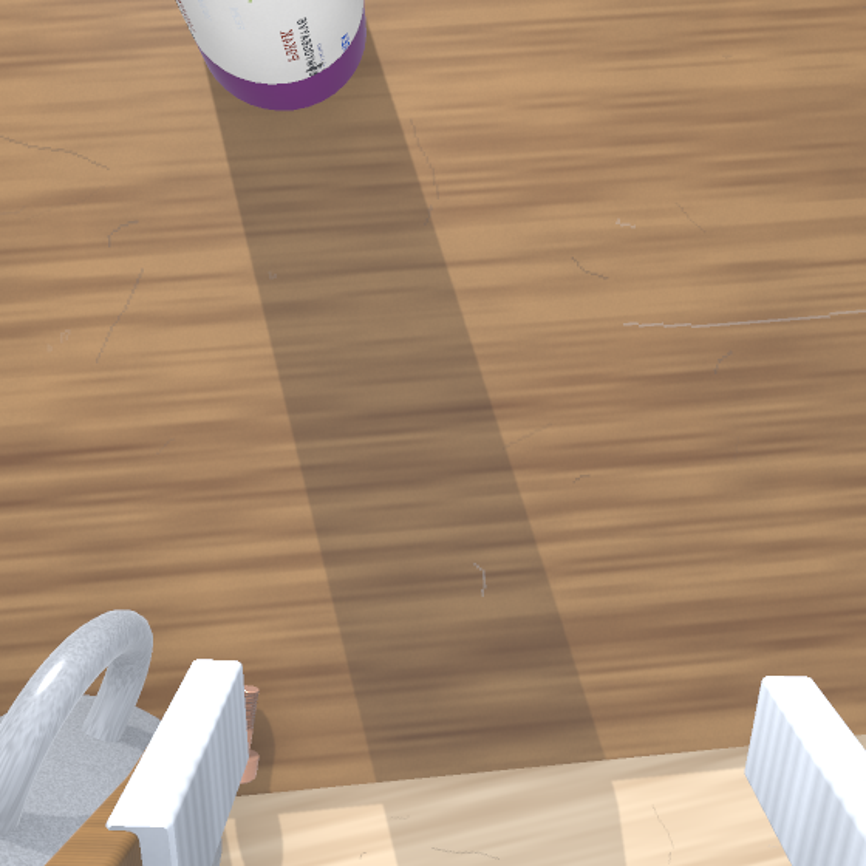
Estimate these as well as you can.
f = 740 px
How far is it, along the gripper's heading, from the fingertips to the mug?
5.5 cm.
State whether the mug appears left or right of the gripper.
Left.
Which horizontal and vertical shift centers the end effector on the spot at pixel column 466, row 798?
Left: 0.1 cm, down: 9.3 cm.
How far must you still advance to be level with the spot at pixel column 466, row 798?
7.9 cm.
What lateral correction lines the TCP up with the spot at pixel column 429, row 702?
Left: 1.2 cm.
